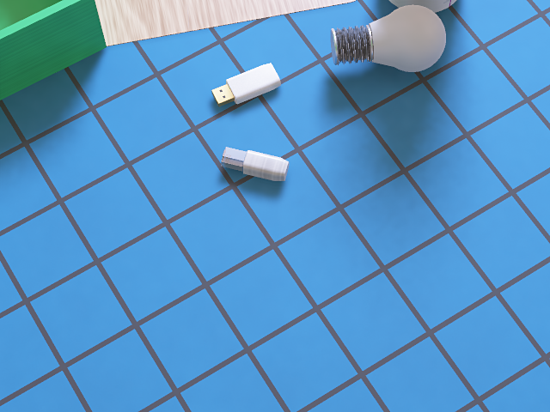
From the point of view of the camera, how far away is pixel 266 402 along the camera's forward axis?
721mm

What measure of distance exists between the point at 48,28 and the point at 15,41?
2.4cm

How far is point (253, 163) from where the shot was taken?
2.550 feet

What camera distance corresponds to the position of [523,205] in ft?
2.547

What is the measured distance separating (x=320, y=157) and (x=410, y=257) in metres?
0.092

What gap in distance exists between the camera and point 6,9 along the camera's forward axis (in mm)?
842

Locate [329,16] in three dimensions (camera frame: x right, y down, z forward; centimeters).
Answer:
(3.9, -13.4, 84.1)

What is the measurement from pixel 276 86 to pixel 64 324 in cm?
21.6

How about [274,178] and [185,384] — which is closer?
[185,384]

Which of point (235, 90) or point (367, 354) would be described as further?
point (235, 90)

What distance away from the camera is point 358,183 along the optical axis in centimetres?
78.4

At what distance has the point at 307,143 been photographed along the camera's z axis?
797 mm

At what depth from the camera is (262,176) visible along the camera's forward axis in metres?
0.781

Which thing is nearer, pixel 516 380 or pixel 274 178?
pixel 516 380

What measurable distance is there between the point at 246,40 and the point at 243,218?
13.8 centimetres

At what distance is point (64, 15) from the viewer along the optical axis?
0.776m

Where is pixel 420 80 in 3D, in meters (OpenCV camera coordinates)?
(0.101, -0.087, 0.818)
